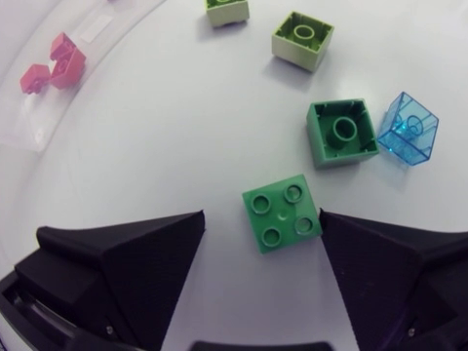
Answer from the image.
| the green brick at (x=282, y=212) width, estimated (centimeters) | 3.1 |
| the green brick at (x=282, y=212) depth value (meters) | 0.102 |
